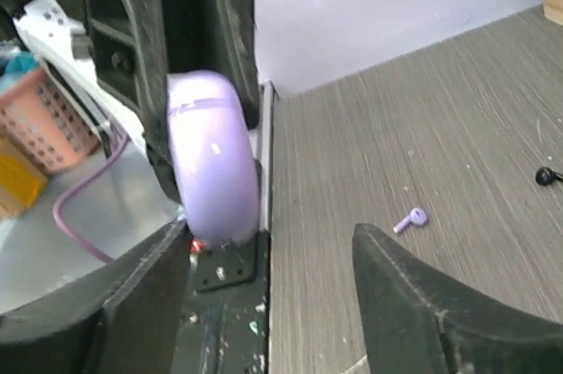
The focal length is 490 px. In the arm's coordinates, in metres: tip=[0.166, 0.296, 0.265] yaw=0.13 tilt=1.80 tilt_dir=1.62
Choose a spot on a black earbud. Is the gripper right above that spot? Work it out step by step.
Black earbud: pixel (545, 177)
Where the gripper would land: (270, 232)
Error right in the image ≈ 0.167 m
Error up in the image ≈ 0.236 m
Image right, in the arm's axes = (cos(yaw), sin(yaw)) = (cos(0.13), sin(0.13)) = (0.992, 0.130)
Image up, in the arm's axes = (-sin(yaw), cos(yaw)) = (-0.130, 0.992)
Move = error right · image right + error up · image up = 0.167 · (0.992, 0.130) + 0.236 · (-0.130, 0.992) = (0.135, 0.256) m
New position = tip + move = (0.166, 0.296) + (0.135, 0.256) = (0.301, 0.552) m
Distance to move = √(0.135² + 0.256²) = 0.289 m
Lined up (within 0.02 m)? 0.289 ≥ 0.02, so no
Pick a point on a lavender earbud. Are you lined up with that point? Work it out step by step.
Lavender earbud: pixel (417, 217)
Where the gripper would land: (270, 232)
Error right in the image ≈ 0.052 m
Error up in the image ≈ 0.233 m
Image right, in the arm's axes = (cos(yaw), sin(yaw)) = (cos(0.13), sin(0.13)) = (0.992, 0.130)
Image up, in the arm's axes = (-sin(yaw), cos(yaw)) = (-0.130, 0.992)
Move = error right · image right + error up · image up = 0.052 · (0.992, 0.130) + 0.233 · (-0.130, 0.992) = (0.021, 0.238) m
New position = tip + move = (0.166, 0.296) + (0.021, 0.238) = (0.187, 0.534) m
Distance to move = √(0.021² + 0.238²) = 0.239 m
Lined up (within 0.02 m)? 0.239 ≥ 0.02, so no
